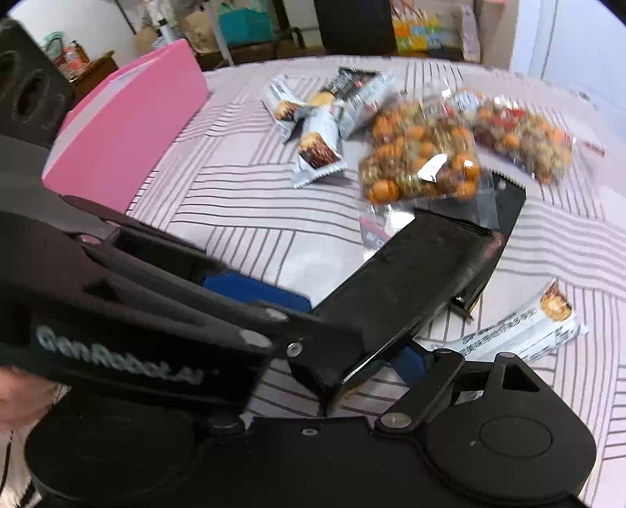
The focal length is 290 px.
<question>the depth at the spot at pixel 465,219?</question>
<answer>6 inches.</answer>
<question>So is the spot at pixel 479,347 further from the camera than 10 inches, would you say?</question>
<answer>No.</answer>
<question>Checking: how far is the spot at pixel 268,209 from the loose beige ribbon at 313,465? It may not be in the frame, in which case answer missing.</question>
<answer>missing</answer>
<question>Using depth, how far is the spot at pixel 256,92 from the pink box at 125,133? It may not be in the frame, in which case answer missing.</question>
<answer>7 inches.</answer>
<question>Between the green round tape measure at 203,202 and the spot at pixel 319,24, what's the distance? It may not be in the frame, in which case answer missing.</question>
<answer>missing</answer>
